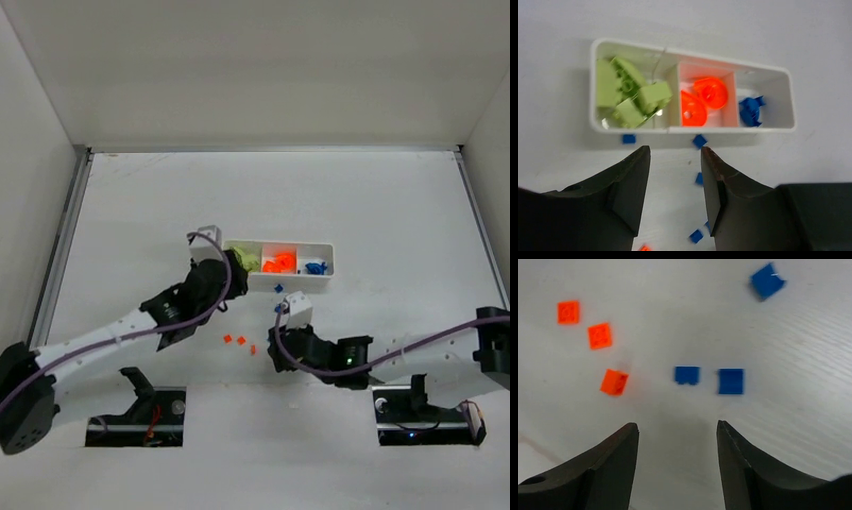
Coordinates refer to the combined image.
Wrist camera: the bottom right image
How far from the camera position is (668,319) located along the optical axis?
0.188 m

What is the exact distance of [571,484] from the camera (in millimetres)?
69

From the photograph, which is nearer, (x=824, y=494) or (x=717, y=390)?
(x=824, y=494)

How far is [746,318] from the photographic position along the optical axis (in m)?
0.176

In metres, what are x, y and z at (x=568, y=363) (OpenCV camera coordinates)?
(-0.087, -0.016, 0.204)

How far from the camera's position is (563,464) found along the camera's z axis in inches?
3.54

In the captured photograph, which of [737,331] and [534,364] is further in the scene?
[534,364]

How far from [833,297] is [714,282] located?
7.4 centimetres

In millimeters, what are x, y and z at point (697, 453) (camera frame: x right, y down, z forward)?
(8, 46, 180)

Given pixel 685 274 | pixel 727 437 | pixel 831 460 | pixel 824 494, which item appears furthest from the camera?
pixel 685 274

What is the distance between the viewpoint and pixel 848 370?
16.1cm

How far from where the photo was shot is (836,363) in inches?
6.40

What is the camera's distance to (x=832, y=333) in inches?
6.45

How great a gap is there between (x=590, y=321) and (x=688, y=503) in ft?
0.481

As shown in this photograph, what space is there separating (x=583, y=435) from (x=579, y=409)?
0.019 meters

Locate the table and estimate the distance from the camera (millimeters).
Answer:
(823, 432), 163 millimeters

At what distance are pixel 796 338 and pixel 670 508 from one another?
139 mm

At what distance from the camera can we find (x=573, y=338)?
8.01 inches
